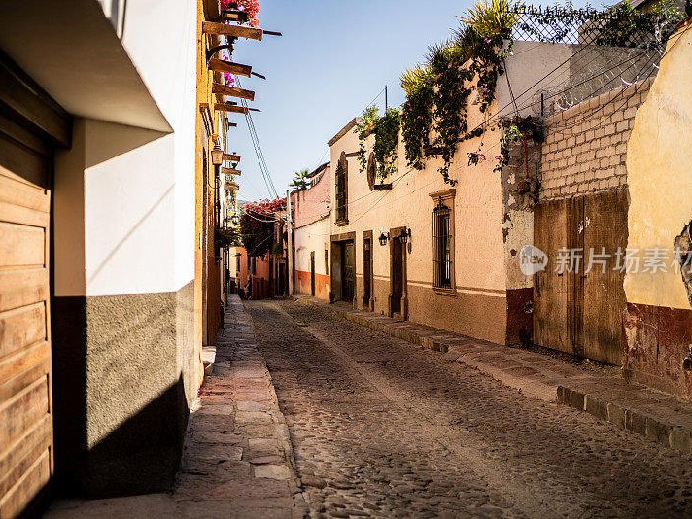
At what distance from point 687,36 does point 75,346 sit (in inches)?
234

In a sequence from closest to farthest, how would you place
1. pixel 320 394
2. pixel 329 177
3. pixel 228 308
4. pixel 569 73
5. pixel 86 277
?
pixel 86 277, pixel 320 394, pixel 569 73, pixel 228 308, pixel 329 177

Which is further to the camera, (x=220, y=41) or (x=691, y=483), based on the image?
(x=220, y=41)

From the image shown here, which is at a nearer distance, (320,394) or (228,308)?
(320,394)

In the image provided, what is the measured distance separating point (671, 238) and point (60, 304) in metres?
5.48

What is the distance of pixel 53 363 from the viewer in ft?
10.7

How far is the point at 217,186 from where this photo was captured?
12.1 metres

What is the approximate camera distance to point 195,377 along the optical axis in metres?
5.75

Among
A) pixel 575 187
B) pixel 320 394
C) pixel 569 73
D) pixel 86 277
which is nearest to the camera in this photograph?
pixel 86 277

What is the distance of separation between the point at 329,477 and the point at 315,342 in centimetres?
726

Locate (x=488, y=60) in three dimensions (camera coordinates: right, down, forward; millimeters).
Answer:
(2389, -3335, 9500)

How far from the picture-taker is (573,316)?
320 inches

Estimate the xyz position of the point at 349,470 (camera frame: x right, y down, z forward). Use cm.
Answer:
(2, 150, 402)

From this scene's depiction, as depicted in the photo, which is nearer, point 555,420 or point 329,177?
point 555,420

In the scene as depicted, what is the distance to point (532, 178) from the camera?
908cm

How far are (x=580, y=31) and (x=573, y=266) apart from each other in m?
4.75

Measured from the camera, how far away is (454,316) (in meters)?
11.2

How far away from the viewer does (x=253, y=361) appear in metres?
8.31

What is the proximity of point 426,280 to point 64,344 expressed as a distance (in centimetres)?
997

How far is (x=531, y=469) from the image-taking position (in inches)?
159

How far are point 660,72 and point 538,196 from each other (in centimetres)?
337

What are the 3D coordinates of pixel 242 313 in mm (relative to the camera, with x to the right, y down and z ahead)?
(-3014, 1571, 16484)

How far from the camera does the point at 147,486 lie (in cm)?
337
